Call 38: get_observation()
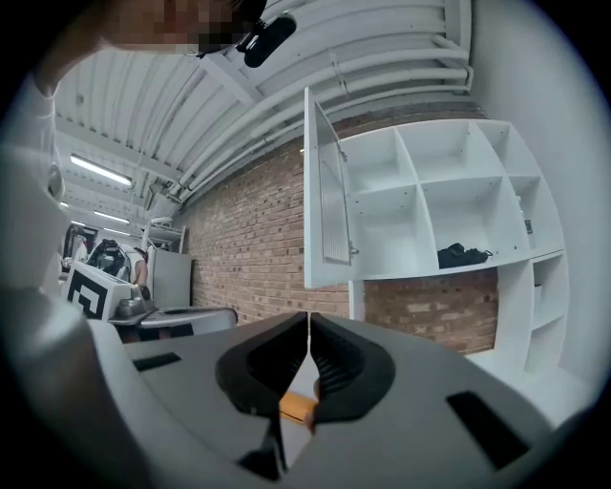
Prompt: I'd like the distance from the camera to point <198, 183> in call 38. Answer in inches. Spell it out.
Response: Sixty-seven inches.

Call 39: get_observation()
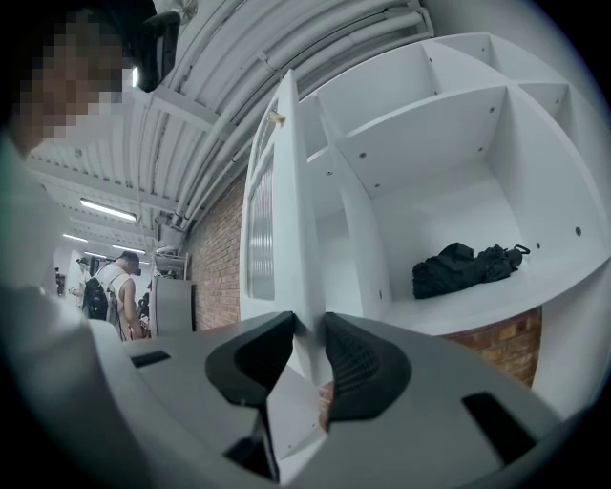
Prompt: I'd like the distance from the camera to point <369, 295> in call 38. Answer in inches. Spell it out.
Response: Twenty-eight inches.

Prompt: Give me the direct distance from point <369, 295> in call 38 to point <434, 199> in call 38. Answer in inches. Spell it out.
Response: Twenty-three inches.

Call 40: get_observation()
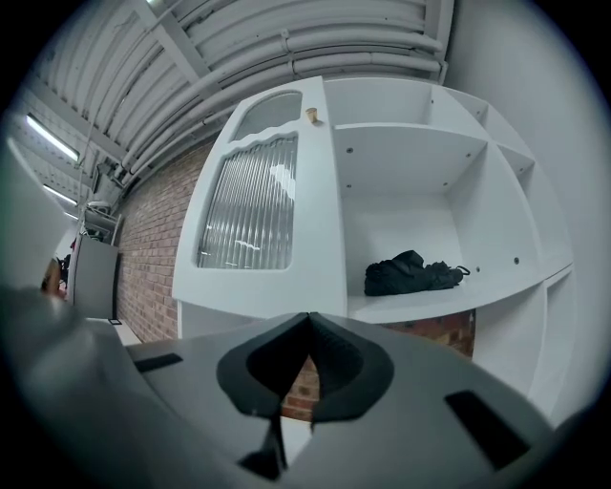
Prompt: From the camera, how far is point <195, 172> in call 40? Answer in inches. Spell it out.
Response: Thirty-four inches.

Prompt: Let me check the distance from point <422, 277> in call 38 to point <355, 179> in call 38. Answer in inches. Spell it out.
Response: Twenty-six inches.

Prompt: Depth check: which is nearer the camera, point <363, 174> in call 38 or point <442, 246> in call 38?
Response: Point <442, 246> in call 38.

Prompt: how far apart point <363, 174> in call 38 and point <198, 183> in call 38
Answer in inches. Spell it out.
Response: Eighty-five inches.

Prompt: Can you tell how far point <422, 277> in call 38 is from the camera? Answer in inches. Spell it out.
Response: Twenty-four inches.

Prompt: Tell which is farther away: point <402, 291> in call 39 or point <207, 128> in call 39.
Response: Point <207, 128> in call 39.

